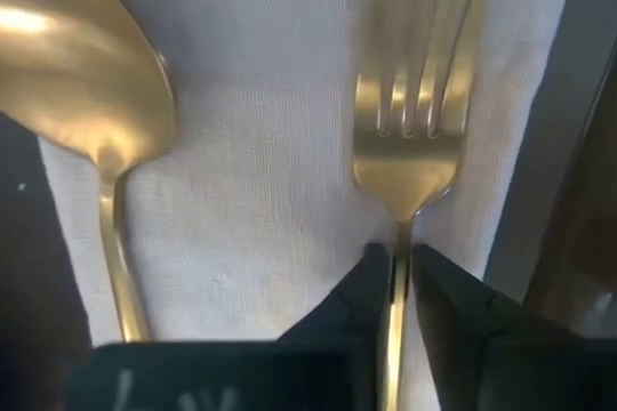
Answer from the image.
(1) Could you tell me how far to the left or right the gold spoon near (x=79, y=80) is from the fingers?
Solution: Left by 7.2 cm
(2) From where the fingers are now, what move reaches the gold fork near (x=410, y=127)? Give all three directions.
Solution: Right by 0.0 cm, up by 4.2 cm, back by 0.8 cm
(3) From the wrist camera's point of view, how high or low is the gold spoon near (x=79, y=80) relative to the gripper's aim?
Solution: Up by 5.3 cm
